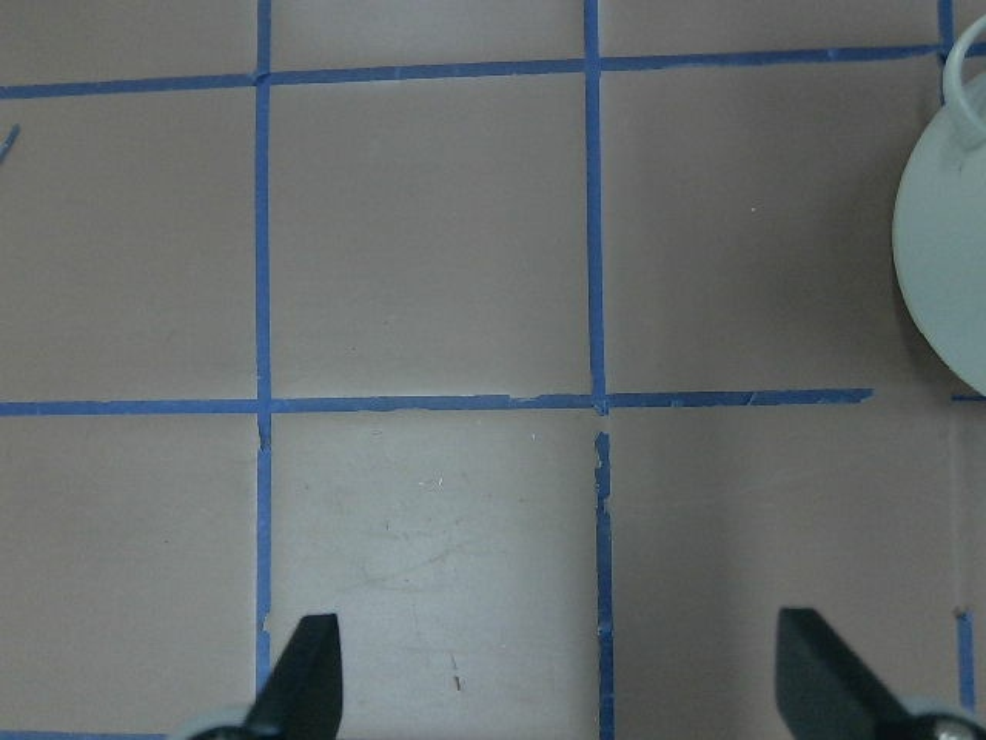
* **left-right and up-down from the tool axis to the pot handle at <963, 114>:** Right by 27.4 cm and up by 18.6 cm
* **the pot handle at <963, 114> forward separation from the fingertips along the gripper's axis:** 29.4 cm
